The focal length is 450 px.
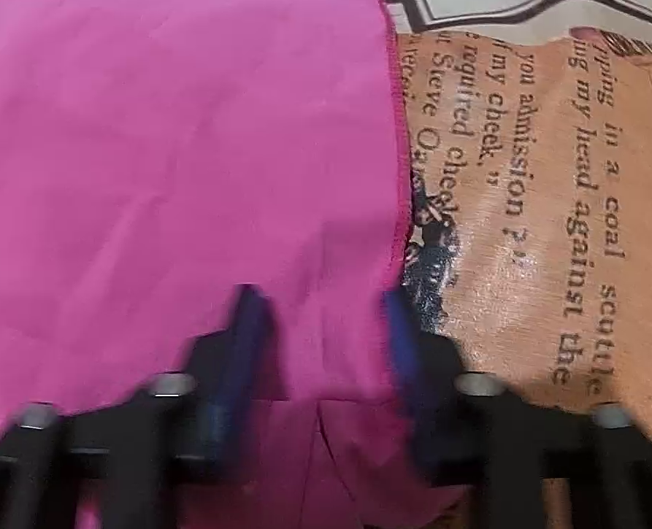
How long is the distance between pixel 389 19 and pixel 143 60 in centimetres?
9.7

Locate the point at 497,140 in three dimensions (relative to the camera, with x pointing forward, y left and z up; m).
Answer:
(0.133, -0.055, 0.038)

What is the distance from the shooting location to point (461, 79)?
144 mm

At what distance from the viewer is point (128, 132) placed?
0.129 metres

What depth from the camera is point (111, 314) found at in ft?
0.351

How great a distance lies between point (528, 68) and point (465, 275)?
0.082 m

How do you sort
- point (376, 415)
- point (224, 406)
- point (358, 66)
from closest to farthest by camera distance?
1. point (224, 406)
2. point (376, 415)
3. point (358, 66)

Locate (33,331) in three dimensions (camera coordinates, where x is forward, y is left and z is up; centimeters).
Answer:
(10.2, 7.7, -2.1)

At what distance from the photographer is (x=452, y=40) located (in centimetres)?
15.3

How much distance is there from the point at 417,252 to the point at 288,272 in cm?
3.8

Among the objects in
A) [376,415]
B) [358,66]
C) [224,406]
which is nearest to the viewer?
[224,406]

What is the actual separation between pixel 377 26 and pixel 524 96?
0.207ft

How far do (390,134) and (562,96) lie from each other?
63 mm

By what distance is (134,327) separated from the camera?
107mm

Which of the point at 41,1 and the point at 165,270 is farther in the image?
the point at 41,1

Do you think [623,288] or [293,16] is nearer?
[623,288]

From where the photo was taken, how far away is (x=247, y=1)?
16.3 cm

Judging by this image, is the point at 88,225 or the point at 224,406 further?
the point at 88,225

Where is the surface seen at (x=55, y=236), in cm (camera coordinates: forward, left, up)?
(11.2, 7.7, 0.5)

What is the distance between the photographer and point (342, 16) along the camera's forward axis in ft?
0.521

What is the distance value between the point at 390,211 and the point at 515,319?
1.83 inches

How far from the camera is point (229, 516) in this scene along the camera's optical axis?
8.8 centimetres

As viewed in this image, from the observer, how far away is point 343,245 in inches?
4.76
